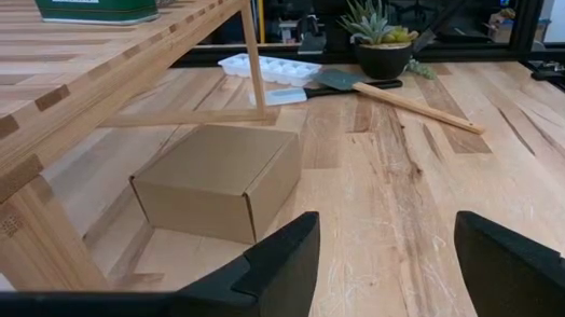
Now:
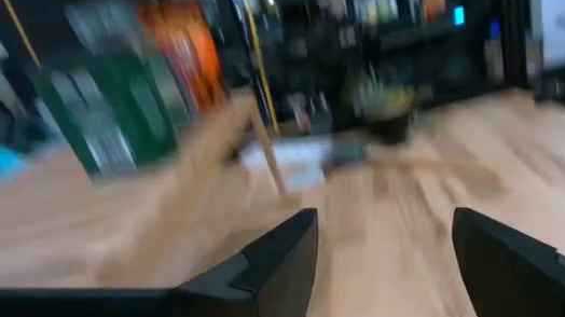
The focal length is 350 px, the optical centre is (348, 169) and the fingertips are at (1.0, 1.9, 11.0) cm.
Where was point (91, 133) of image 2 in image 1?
out of view
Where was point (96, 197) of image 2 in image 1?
[43, 31]
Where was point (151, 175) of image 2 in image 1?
[118, 25]
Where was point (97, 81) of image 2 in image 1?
out of view
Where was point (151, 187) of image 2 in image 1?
[116, 38]
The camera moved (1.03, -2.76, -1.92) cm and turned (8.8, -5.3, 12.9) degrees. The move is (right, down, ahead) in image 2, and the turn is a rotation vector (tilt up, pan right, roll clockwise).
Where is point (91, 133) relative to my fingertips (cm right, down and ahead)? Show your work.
In image 1: out of view, so can't triangulate
Estimated depth ≈ 23.3 cm
Right of the camera ≈ -17.4 cm
Down from the camera ≈ -2.4 cm
Offset = (right, down, depth) − fingertips = (-17.4, -2.4, 23.3) − (1.0, 1.9, 11.0) = (-18.4, -4.3, 12.3) cm
Between the fingers? no
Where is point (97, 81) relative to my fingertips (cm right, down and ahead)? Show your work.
In image 1: out of view, so can't triangulate
Estimated depth ≈ 22.3 cm
Right of the camera ≈ -16.2 cm
Down from the camera ≈ -5.7 cm
Offset = (right, down, depth) − fingertips = (-16.2, -5.7, 22.3) − (1.0, 1.9, 11.0) = (-17.2, -7.6, 11.3) cm
Between the fingers? no
